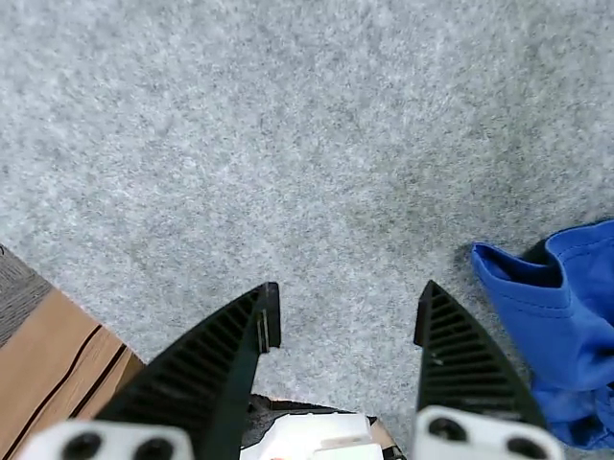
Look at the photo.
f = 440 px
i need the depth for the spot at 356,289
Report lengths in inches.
9.0 inches
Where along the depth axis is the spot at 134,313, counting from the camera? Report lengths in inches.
9.2 inches
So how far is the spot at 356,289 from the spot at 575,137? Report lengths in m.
0.121 meters
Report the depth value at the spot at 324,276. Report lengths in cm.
22.4 centimeters
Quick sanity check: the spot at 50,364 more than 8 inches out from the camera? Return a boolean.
true
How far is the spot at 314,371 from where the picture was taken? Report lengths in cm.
25.2 centimeters
